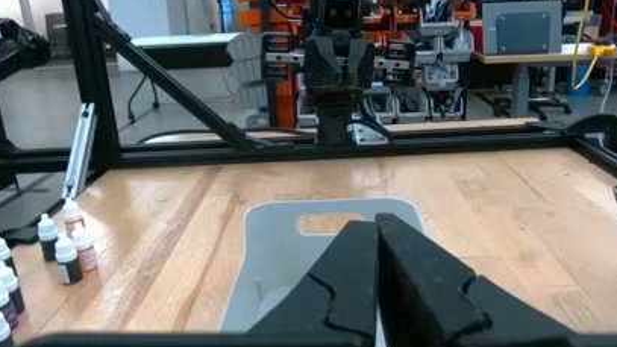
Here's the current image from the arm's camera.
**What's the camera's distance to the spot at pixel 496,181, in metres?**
0.638 metres

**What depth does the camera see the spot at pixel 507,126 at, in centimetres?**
81.0 centimetres

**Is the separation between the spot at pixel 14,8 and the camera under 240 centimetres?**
Nope

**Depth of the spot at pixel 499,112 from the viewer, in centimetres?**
288.2 centimetres

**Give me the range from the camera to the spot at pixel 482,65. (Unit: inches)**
95.0 inches

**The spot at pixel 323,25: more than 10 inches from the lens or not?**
Yep

